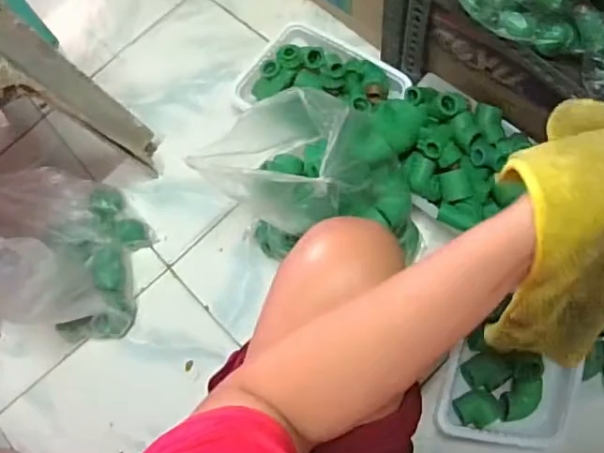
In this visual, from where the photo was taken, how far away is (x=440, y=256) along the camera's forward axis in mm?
363

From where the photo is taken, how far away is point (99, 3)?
1.172 metres

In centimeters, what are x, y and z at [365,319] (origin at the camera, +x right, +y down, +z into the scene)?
(3.8, 5.6, 34.2)

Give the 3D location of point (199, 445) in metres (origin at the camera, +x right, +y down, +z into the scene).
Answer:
(-0.050, 0.118, 0.288)

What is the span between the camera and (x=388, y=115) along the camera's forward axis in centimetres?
84.0

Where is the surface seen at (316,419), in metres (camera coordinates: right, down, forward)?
(0.011, 0.124, 0.357)

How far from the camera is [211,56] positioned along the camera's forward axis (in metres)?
1.072

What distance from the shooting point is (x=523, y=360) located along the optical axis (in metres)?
0.804

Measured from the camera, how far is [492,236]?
0.353 metres

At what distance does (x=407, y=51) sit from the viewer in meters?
0.898

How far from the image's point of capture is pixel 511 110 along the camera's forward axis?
855mm

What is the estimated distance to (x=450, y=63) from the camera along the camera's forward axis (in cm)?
85.4
